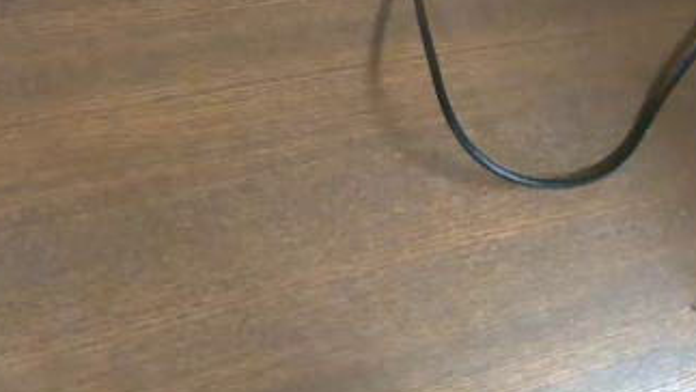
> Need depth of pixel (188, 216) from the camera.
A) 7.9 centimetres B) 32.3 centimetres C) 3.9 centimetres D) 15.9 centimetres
B
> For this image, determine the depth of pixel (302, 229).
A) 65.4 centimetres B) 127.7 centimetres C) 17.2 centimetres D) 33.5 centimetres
D
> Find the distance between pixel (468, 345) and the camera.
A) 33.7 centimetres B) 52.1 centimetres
A
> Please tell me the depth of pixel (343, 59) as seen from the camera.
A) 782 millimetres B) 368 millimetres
B
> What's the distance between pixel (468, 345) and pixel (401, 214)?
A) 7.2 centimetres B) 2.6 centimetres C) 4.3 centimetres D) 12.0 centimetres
A
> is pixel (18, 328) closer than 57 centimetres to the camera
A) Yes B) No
A
